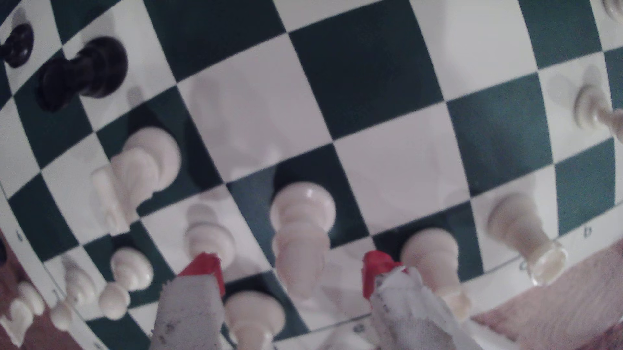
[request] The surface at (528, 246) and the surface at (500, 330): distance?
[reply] Around 7.4 centimetres
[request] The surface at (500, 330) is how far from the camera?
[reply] Around 16.2 centimetres
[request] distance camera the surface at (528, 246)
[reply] Around 11.1 centimetres
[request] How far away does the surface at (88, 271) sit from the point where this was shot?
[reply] Around 13.9 centimetres
